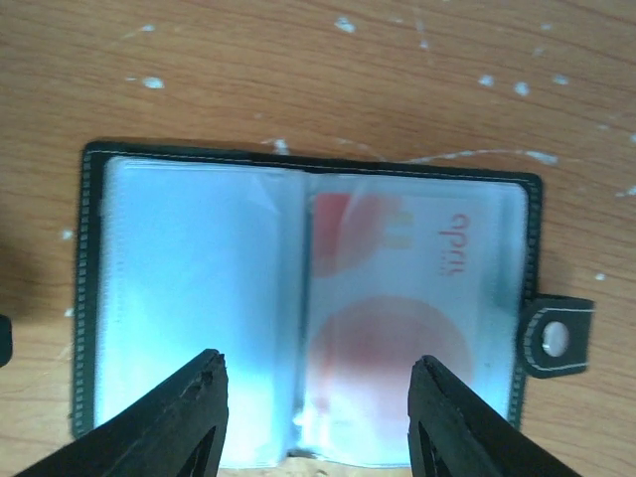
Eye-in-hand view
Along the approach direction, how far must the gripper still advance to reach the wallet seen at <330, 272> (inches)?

Estimated 1.4 inches.

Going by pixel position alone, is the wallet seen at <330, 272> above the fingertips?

Yes.

